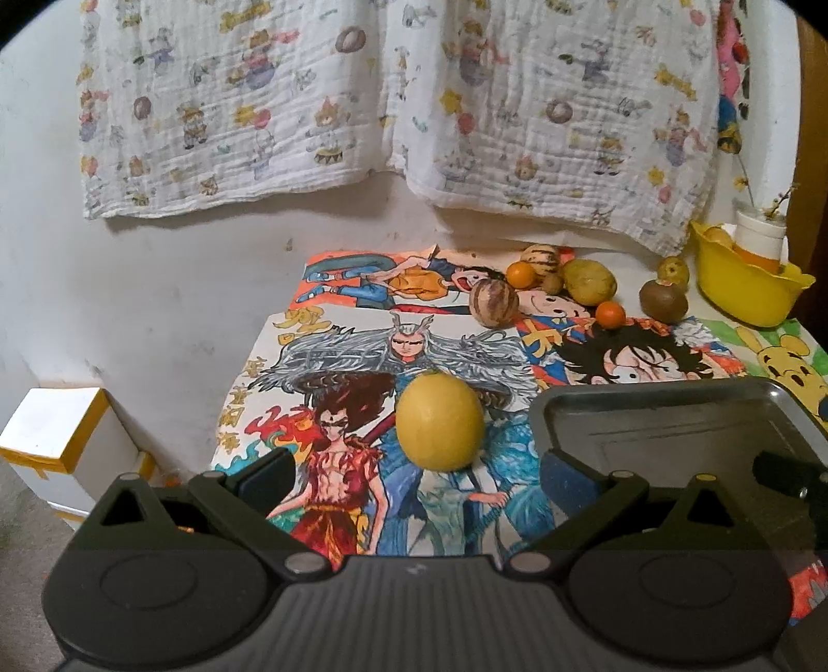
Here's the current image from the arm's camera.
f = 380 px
the patterned cloth at pixel (393, 103) depth from viewpoint - 37.7 cm.
estimated width of the yellow egg-shaped fruit at pixel (440, 421) - 5.7 cm.
the yellow egg-shaped fruit at pixel (440, 421) depth estimate - 21.7 cm.
the grey metal tray at pixel (682, 428) range from camera - 25.7 cm.
